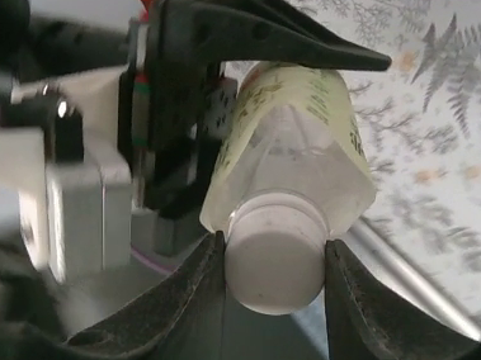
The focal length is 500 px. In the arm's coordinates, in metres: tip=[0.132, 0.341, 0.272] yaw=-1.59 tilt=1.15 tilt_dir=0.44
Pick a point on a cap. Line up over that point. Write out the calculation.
Cap: at (276, 266)
Spot straight below the gripper: (277, 245)
Offset right in the picture ~ 0.006 m
Offset up in the picture ~ -0.006 m
Picture right, in the arm's axes = (cos(yaw), sin(yaw)) = (cos(-1.59), sin(-1.59)) = (-0.019, -1.000)
Picture up, in the arm's axes = (-sin(yaw), cos(yaw)) = (1.000, -0.019)
Move = offset right * picture right + offset up * picture up = 0.006 * (-0.019, -1.000) + (-0.006) * (1.000, -0.019) = (-0.006, -0.006) m
Goal = tip + move = (0.132, 0.341) + (-0.006, -0.006) = (0.126, 0.335) m
Distance to move = sqrt((-0.006)**2 + (-0.006)**2) = 0.008 m
Lined up before moving (within 0.02 m)? 0.008 < 0.02, so yes
